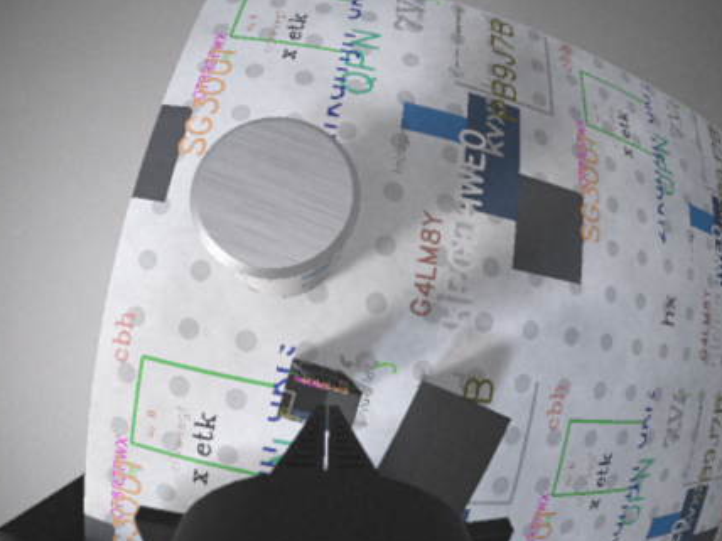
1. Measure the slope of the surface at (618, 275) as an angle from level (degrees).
0
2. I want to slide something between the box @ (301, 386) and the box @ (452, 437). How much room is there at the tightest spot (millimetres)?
48
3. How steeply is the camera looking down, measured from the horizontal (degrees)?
79
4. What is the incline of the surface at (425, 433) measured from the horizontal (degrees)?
90
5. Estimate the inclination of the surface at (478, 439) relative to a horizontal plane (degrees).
0
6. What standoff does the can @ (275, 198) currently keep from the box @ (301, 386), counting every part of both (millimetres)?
40
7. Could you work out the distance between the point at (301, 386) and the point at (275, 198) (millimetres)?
83
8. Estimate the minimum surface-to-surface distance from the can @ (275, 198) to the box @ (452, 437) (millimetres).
95
